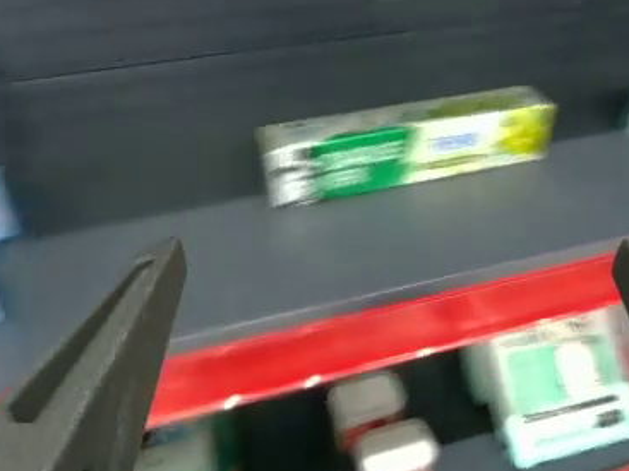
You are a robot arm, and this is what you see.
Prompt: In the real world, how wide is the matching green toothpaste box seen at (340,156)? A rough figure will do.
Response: Approximately 6 centimetres.

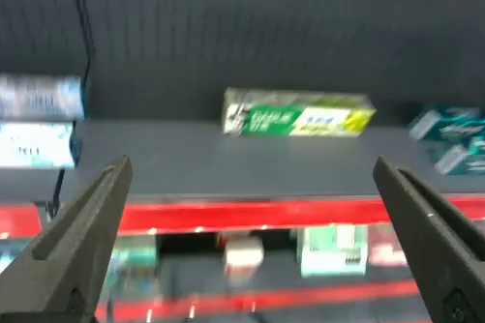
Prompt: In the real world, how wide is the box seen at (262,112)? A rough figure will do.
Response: Approximately 6 centimetres.

